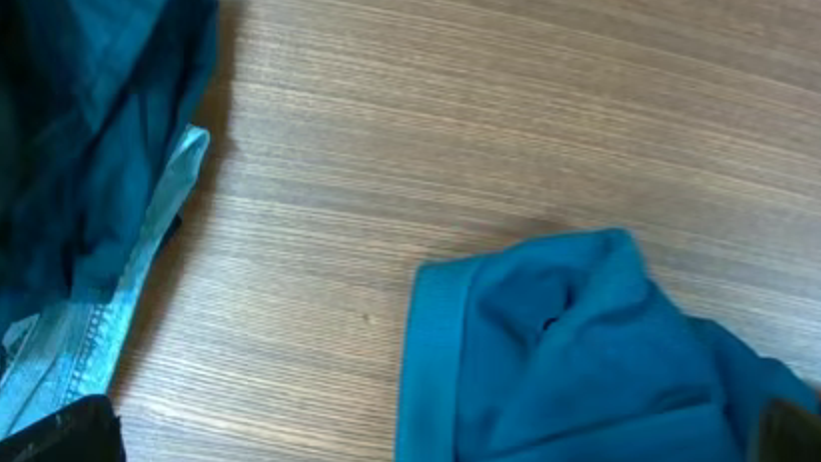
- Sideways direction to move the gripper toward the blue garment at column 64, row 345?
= left
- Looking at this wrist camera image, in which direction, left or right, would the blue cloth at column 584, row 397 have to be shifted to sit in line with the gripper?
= left
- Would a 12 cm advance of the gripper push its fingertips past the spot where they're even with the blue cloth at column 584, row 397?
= nope
